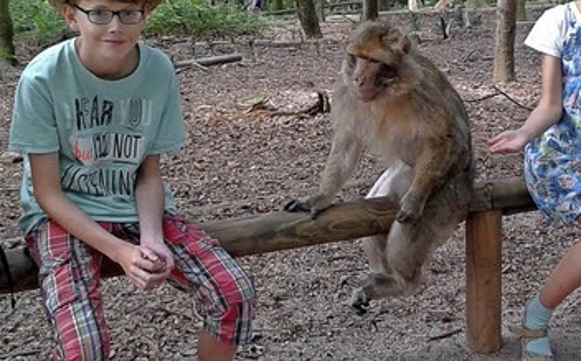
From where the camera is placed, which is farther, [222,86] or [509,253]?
[222,86]

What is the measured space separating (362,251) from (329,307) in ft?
2.57

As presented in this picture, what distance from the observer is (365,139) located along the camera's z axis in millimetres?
3621

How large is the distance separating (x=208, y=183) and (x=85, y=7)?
3.32 m

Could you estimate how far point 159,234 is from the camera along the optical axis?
286 centimetres

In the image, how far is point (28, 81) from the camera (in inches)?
108

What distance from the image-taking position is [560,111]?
346cm

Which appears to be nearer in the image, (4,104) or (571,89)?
(571,89)

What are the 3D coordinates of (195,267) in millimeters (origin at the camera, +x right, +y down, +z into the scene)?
(-324, 299, 2888)

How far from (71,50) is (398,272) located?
5.32 feet

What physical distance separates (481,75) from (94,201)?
751 cm

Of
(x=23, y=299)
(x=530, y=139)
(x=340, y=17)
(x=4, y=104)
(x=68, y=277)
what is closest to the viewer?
(x=68, y=277)

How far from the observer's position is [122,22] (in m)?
2.73

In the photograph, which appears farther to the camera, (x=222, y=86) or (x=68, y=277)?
(x=222, y=86)

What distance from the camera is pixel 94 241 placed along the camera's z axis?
274cm

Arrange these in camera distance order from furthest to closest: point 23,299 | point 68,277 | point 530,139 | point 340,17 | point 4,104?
point 340,17
point 4,104
point 23,299
point 530,139
point 68,277

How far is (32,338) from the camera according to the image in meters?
3.89

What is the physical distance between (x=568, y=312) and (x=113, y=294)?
2.31m

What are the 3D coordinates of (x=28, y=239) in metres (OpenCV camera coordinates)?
(-0.90, 0.20, 2.91)

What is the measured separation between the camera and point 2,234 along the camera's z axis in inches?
196

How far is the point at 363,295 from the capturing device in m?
3.73

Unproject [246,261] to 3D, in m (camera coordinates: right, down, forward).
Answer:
(-0.26, 0.47, 4.95)

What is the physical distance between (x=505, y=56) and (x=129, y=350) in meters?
6.00
